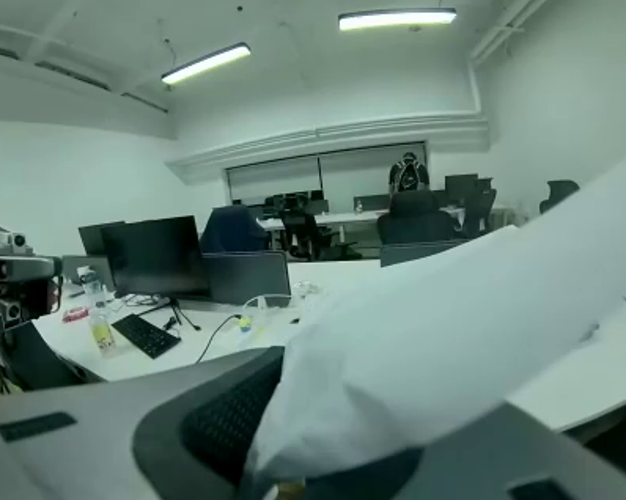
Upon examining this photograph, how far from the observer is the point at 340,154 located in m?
3.83

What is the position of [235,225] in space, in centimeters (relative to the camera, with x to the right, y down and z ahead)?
(-60.2, -18.5, 176.6)

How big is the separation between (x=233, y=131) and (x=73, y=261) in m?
3.19

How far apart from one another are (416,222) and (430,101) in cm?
263.7

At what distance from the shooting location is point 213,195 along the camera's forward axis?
4158 millimetres

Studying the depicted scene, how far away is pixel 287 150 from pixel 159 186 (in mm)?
2294

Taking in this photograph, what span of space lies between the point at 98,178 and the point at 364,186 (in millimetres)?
4067

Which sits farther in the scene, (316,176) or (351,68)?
(316,176)

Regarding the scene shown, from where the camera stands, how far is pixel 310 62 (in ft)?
10.05

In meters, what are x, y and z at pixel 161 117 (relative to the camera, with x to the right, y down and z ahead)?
(-2.776, -2.456, 3.456)

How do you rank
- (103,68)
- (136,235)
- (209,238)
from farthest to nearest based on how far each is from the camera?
(103,68), (209,238), (136,235)

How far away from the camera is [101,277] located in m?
1.25

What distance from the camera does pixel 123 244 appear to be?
93.3 cm

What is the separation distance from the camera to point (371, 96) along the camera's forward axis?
311.6cm

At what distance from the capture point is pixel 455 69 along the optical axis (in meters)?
2.76

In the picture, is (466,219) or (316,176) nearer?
(466,219)

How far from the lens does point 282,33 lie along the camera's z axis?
236.3 cm

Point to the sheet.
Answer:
(516, 308)
